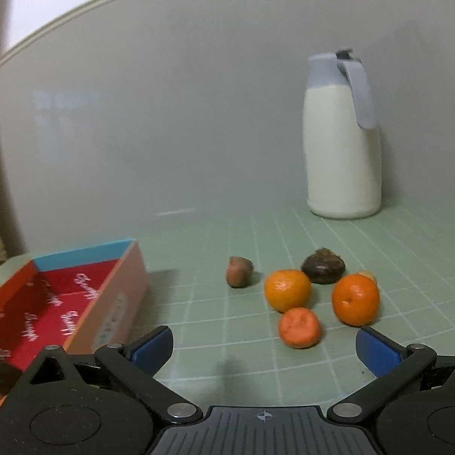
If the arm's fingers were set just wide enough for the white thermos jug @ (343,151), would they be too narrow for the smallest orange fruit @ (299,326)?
no
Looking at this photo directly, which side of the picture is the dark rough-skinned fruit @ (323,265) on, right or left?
right
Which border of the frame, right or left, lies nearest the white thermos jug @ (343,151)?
right
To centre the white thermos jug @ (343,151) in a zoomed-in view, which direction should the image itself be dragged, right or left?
left
